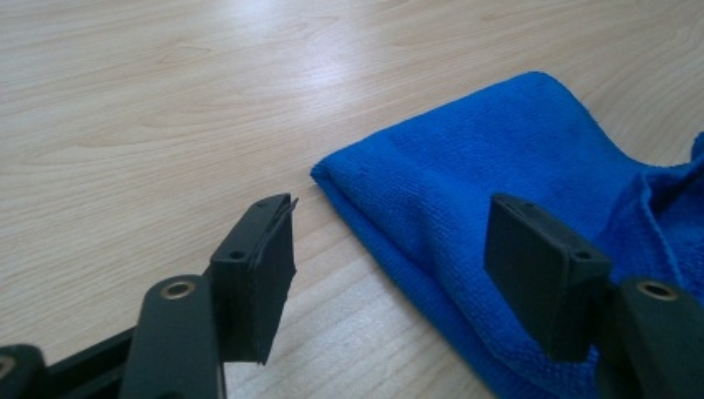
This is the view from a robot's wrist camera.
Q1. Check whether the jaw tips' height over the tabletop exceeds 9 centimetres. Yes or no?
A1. No

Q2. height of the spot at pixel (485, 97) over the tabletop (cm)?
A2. 2.6

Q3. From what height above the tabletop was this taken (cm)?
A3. 13.7

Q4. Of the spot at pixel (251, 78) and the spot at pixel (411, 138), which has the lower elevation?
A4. spot at pixel (251, 78)

